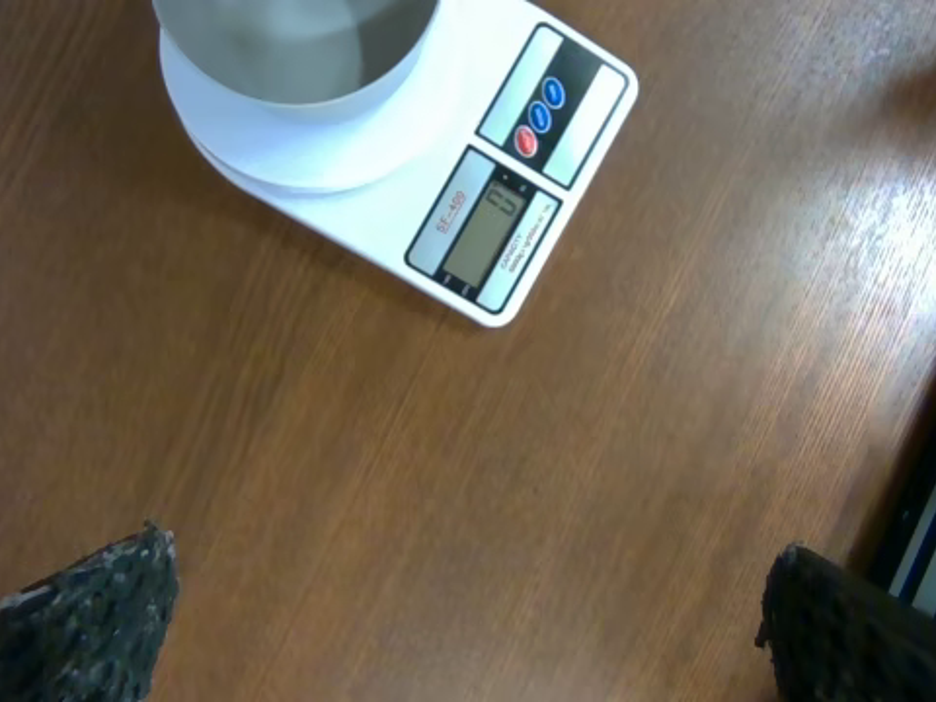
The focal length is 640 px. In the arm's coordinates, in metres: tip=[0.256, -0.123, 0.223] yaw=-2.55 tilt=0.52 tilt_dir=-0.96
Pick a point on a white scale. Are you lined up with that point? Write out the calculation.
White scale: pixel (443, 182)
Where the gripper would land: (483, 446)
Gap right in the image ≈ -0.021 m
Gap up in the image ≈ 0.131 m
Image right, in the arm's axes = (cos(yaw), sin(yaw)) = (cos(-2.55), sin(-2.55)) = (-0.830, -0.558)
Image up, in the arm's axes = (-sin(yaw), cos(yaw)) = (0.558, -0.830)
Move = gap right × image right + gap up × image up = -0.021 × (-0.830, -0.558) + 0.131 × (0.558, -0.830) = (0.091, -0.097) m
Target = tip + move = (0.256, -0.123) + (0.091, -0.097) = (0.347, -0.220) m
Distance to move = √(0.091² + (-0.097)²) = 0.133 m
Lined up (within 0.02 m)? 0.133 ≥ 0.02, so no
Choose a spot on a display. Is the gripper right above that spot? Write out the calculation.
Display: pixel (500, 207)
Where the gripper would land: (483, 446)
Gap right in the image ≈ 0.007 m
Gap up in the image ≈ 0.120 m
Image right, in the arm's axes = (cos(yaw), sin(yaw)) = (cos(-2.55), sin(-2.55)) = (-0.830, -0.558)
Image up, in the arm's axes = (-sin(yaw), cos(yaw)) = (0.558, -0.830)
Move = gap right × image right + gap up × image up = 0.007 × (-0.830, -0.558) + 0.120 × (0.558, -0.830) = (0.061, -0.104) m
Target = tip + move = (0.256, -0.123) + (0.061, -0.104) = (0.317, -0.227) m
Distance to move = √(0.061² + (-0.104)²) = 0.121 m
Lined up (within 0.02 m)? 0.121 ≥ 0.02, so no
